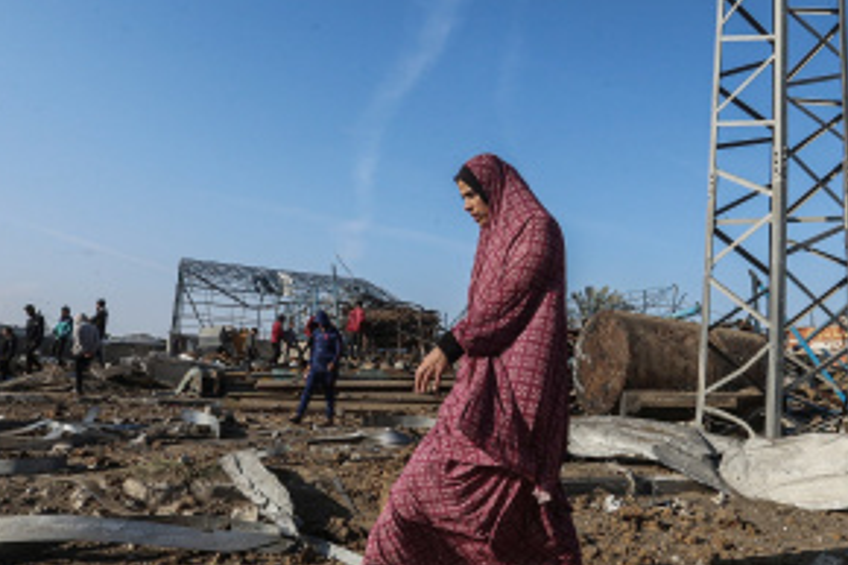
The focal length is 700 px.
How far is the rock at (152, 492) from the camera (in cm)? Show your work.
Edges: (122, 485), (173, 493)
Actual span ≈ 31.2 cm
Span in pixels = √((173 - 122)² + (493 - 485)²) = 52 px
Distance from the camera = focal length × actual span / span in pixels = 700 × 31.2 / 52 = 420.0 cm
